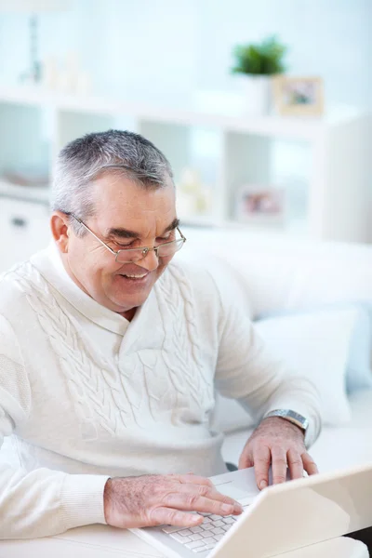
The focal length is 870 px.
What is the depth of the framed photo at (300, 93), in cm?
329.1
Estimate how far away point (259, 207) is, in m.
3.510
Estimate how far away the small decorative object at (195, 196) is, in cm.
362.9
